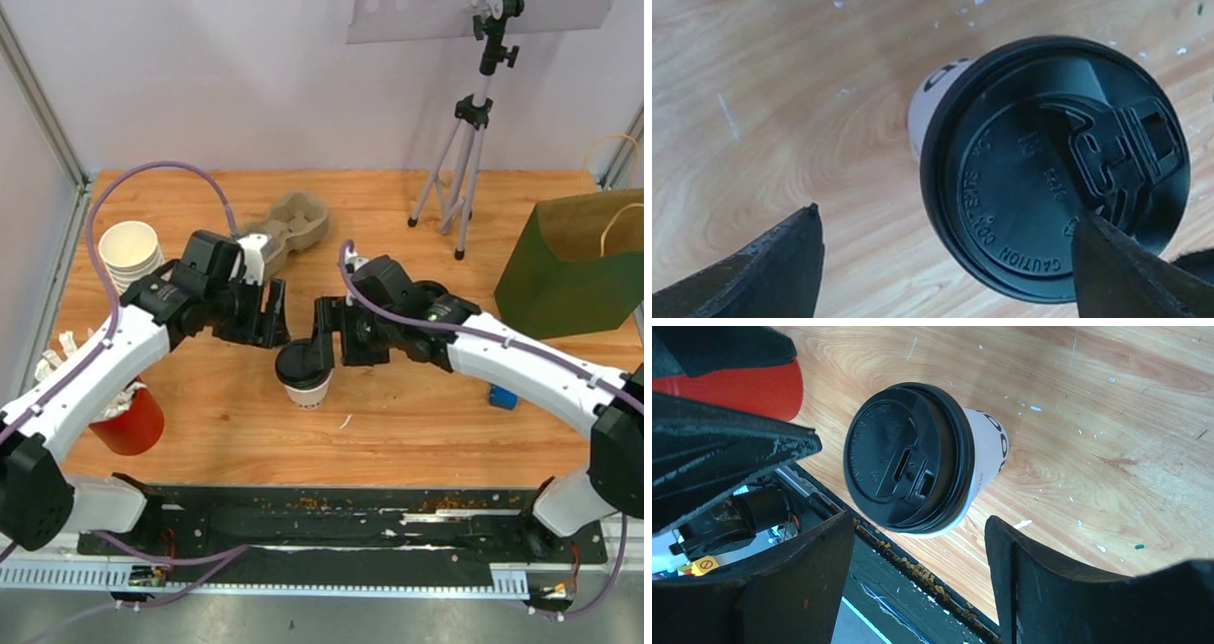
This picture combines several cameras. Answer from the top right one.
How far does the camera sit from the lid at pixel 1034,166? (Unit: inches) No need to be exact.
7 in.
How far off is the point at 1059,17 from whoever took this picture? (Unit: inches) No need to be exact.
12 in.
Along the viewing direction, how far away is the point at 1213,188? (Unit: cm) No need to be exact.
37 cm.
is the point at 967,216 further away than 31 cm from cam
No.
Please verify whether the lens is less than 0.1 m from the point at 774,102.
No.
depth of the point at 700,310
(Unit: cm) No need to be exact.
8 cm.
